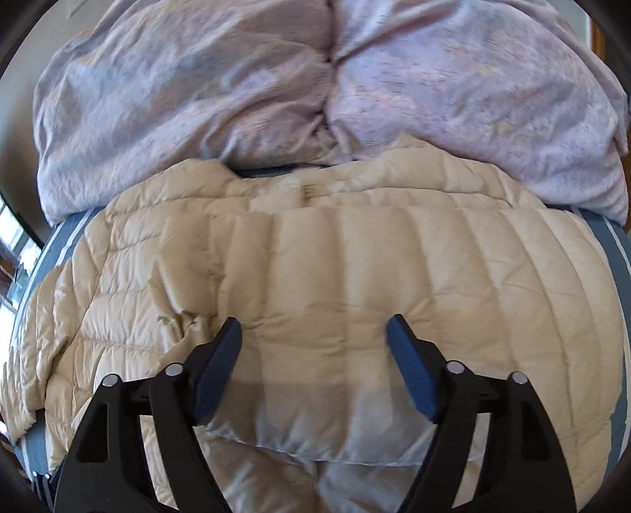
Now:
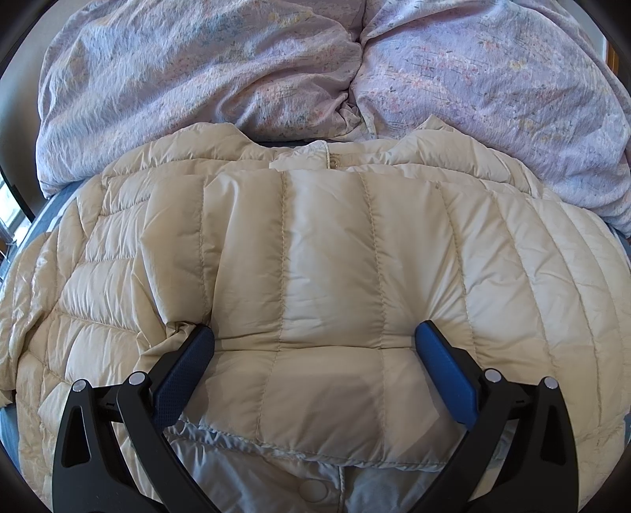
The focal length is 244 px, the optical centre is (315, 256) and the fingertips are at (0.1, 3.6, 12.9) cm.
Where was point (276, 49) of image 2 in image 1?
[250, 82]
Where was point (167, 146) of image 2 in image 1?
[161, 186]
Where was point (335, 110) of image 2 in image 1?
[311, 134]
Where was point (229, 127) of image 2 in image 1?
[213, 164]
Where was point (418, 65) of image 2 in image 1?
[386, 82]
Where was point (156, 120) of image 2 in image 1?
[148, 157]
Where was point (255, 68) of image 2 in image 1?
[231, 103]
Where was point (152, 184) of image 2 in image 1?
[152, 222]
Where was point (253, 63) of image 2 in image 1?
[229, 98]
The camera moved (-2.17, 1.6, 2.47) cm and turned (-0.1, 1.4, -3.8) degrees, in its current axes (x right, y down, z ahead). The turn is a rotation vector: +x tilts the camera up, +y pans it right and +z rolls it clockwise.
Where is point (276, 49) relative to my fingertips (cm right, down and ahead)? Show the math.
In image 1: (250, 82)
Lens distortion: too large to triangulate
Depth ≈ 17.0 cm
Right of the camera ≈ -3.8 cm
Down from the camera ≈ -19.9 cm
Offset = (right, down, depth) − fingertips = (-3.8, -19.9, 17.0) − (0.1, 3.6, 12.9) = (-3.9, -23.5, 4.1) cm
Between the fingers? no
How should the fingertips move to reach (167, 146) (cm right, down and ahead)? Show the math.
In image 1: (161, 186)
Lens distortion: too large to triangulate
Depth ≈ 16.1 cm
Right of the camera ≈ -12.4 cm
Down from the camera ≈ -9.2 cm
Offset = (right, down, depth) − fingertips = (-12.4, -9.2, 16.1) − (0.1, 3.6, 12.9) = (-12.5, -12.8, 3.2) cm
Between the fingers? no
